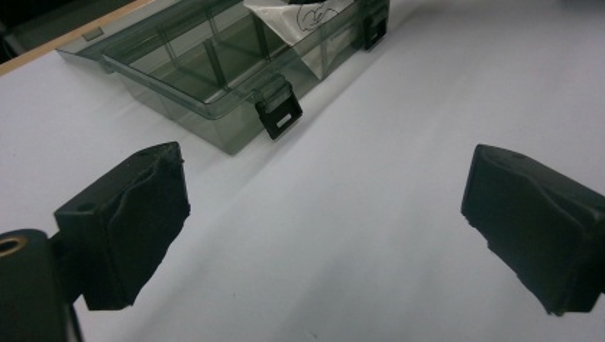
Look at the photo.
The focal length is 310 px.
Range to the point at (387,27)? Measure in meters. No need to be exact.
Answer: Approximately 0.28 m
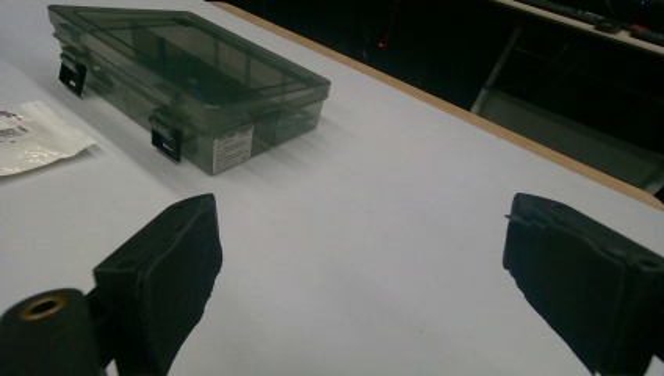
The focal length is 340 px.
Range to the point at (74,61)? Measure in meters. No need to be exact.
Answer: Approximately 0.27 m
